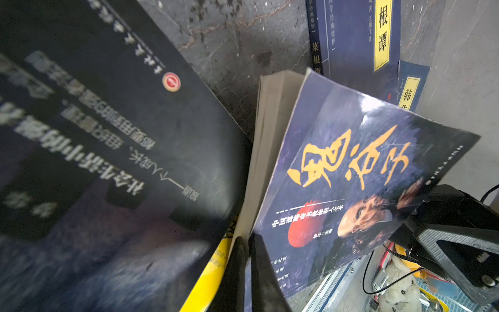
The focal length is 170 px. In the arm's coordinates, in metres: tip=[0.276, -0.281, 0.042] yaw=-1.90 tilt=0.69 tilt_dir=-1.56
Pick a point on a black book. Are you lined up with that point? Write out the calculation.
Black book: at (108, 135)
Going straight down, the gripper lands at: (232, 232)
Error right in the image ≈ -0.049 m
Error up in the image ≈ 0.063 m
Image right, in the arm's axes = (cos(yaw), sin(yaw)) = (cos(-1.90), sin(-1.90)) = (-0.323, -0.946)
Image up, in the arm's axes = (-sin(yaw), cos(yaw)) = (0.946, -0.323)
Move = error right * image right + error up * image up = -0.049 * (-0.323, -0.946) + 0.063 * (0.946, -0.323) = (0.075, 0.026) m
Goal = tip + move = (0.276, -0.281) + (0.075, 0.026) = (0.351, -0.255) m
Length of the move = sqrt(0.075^2 + 0.026^2) = 0.079 m
Lined up (within 0.02 m)? 0.079 >= 0.02, so no
